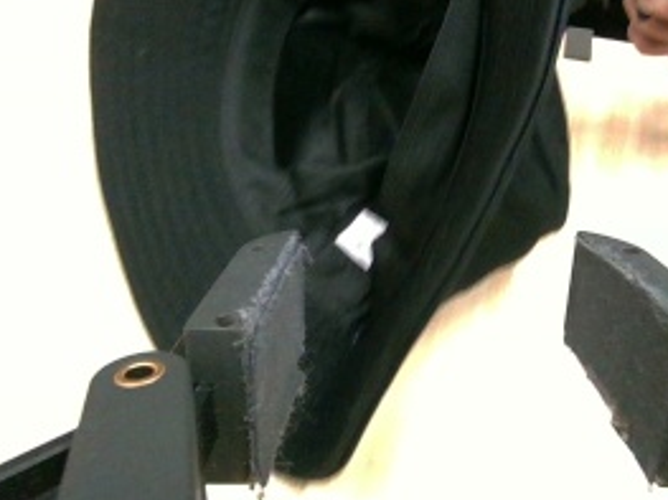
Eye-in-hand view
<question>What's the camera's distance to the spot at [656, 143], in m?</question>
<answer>0.333 m.</answer>
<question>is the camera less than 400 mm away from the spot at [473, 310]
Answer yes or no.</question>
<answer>Yes.</answer>
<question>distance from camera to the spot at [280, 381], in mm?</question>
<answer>85 mm.</answer>
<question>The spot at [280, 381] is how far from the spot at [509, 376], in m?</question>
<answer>0.183 m.</answer>
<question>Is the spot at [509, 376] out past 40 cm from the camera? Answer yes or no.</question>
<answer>No.</answer>
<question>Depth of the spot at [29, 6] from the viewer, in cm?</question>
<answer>49.2 cm.</answer>
